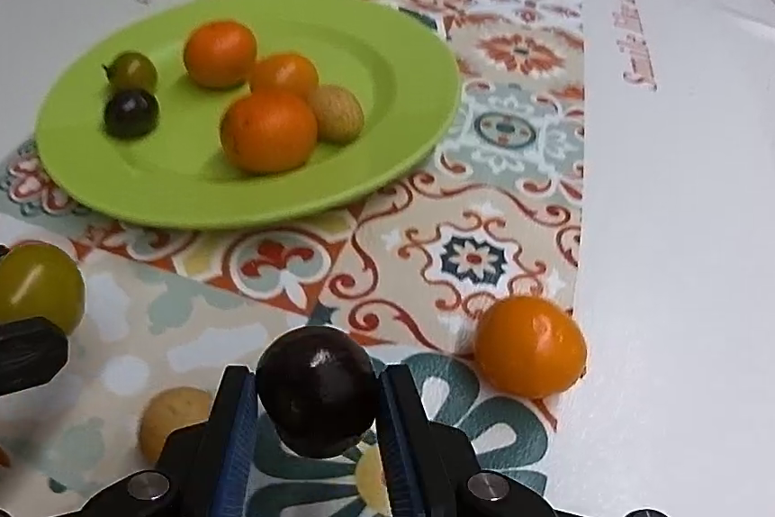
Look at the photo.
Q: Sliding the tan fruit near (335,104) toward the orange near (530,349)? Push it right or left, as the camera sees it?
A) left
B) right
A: B
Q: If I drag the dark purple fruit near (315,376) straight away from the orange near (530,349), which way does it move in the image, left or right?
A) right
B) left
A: B
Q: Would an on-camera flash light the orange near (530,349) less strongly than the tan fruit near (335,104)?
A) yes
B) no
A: B
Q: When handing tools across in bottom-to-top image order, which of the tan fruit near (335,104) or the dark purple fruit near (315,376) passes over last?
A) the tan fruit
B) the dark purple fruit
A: A
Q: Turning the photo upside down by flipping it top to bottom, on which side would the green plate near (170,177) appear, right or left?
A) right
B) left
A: B
